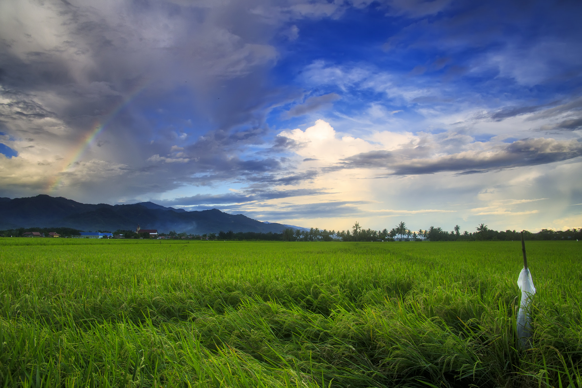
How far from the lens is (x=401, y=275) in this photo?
566cm

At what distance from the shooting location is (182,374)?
2057mm

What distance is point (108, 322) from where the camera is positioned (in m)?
4.13

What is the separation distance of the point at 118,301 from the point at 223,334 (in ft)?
8.62

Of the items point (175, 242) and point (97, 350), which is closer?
point (97, 350)

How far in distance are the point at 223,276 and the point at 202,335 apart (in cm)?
283

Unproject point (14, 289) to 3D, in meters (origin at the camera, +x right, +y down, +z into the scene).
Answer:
(-6.17, 2.13, 5.76)

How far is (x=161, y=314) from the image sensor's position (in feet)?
14.2

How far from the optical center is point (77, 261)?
10250mm

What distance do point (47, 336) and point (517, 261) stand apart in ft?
47.9

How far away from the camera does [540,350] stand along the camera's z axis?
2312mm

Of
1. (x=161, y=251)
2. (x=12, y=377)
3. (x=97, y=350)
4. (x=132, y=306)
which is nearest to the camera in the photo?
(x=12, y=377)

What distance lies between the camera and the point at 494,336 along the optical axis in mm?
2482

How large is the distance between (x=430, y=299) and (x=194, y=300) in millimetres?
3775

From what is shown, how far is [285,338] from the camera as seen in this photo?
10.6ft

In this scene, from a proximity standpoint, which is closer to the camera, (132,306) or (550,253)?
(132,306)

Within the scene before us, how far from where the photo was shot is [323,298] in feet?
14.7

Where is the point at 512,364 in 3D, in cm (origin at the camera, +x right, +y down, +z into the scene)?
(203, 156, 237)

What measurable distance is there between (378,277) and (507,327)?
2.89 metres

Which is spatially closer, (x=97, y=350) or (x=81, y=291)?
(x=97, y=350)

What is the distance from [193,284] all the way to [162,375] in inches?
132

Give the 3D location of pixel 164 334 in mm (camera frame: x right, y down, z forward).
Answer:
(-1587, 1759, 3236)

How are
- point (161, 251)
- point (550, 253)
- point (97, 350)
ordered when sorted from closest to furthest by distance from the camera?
point (97, 350) < point (550, 253) < point (161, 251)
